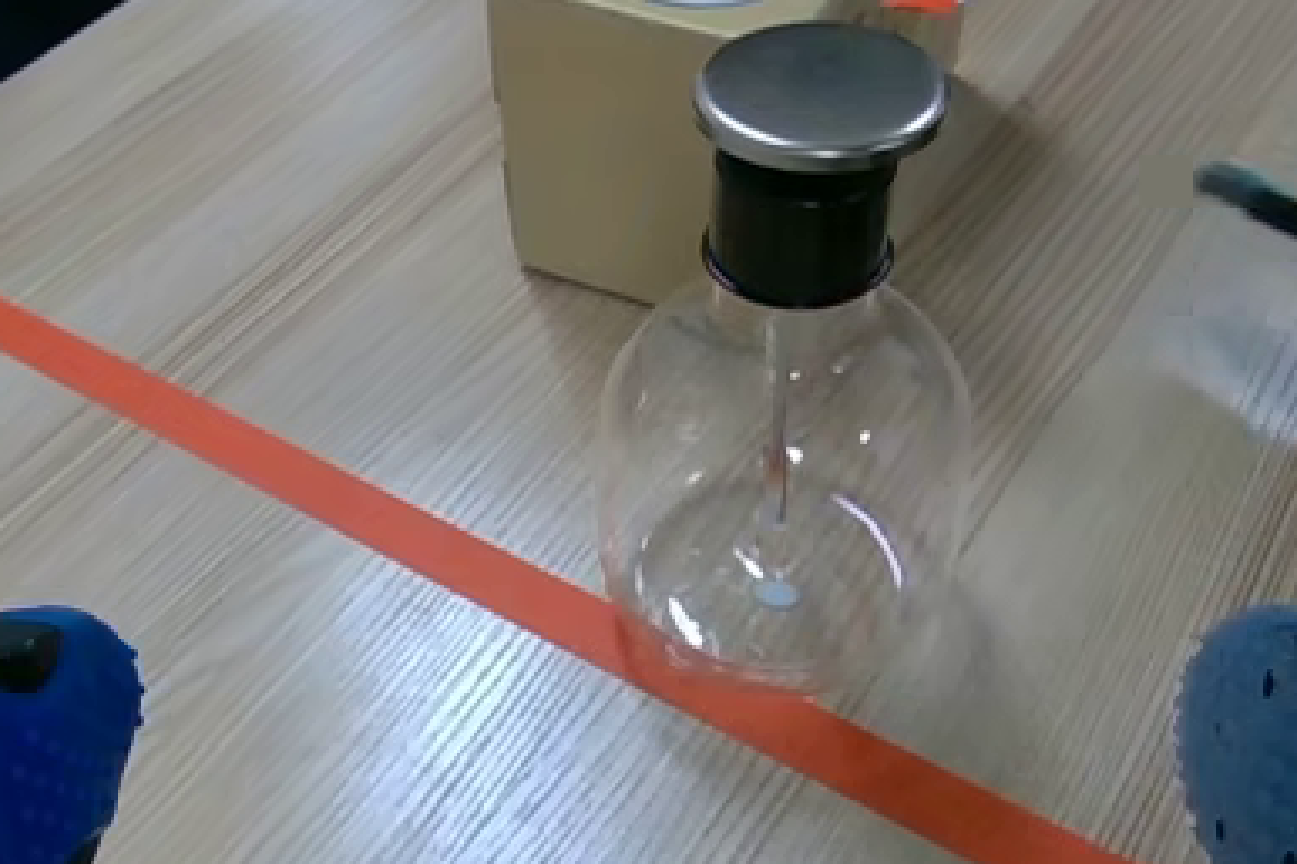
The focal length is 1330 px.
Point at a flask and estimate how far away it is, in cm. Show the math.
Position in the image: (784, 415)
Edges: (619, 358), (952, 358)
Size in the image = 952 − 619 = 333 px
Physical size ≈ 7.8 cm
Depth = focal length × physical size / size in the image = 1330 × 7.8 / 333 = 31.2 cm
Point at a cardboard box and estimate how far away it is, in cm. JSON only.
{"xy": [596, 65], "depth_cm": 39.0}
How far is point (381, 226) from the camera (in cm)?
49.1
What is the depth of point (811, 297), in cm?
27.3
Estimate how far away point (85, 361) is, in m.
0.461
